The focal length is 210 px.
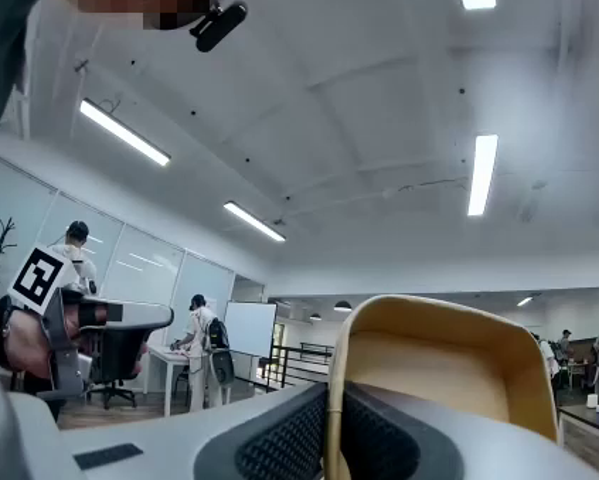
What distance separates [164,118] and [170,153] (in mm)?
691

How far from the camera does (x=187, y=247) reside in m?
3.921

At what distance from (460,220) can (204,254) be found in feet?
16.166

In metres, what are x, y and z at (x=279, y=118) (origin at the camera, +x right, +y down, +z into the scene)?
(-0.297, -1.635, 2.834)

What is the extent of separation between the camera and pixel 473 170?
1675 millimetres

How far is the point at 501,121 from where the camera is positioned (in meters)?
1.792

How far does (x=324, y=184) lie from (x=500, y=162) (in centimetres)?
278.7

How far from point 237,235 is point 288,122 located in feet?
8.827

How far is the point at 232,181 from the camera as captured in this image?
392.5 centimetres

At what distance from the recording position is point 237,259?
467.8 centimetres

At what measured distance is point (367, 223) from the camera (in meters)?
4.454

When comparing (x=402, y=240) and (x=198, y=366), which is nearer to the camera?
(x=198, y=366)

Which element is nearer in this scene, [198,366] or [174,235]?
[198,366]

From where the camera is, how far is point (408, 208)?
12.230 ft

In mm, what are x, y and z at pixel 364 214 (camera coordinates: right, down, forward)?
(1295, -542, 4255)

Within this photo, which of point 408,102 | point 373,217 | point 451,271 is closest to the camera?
point 408,102

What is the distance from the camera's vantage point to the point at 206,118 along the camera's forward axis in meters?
2.954

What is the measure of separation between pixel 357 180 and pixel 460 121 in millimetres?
1805

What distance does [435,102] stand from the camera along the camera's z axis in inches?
80.09

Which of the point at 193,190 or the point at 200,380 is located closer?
the point at 200,380

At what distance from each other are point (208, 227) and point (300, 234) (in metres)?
2.003

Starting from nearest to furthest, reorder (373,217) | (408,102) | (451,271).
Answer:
(408,102)
(451,271)
(373,217)

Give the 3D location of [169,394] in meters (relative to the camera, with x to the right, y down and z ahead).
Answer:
(-1.723, 1.808, 2.118)
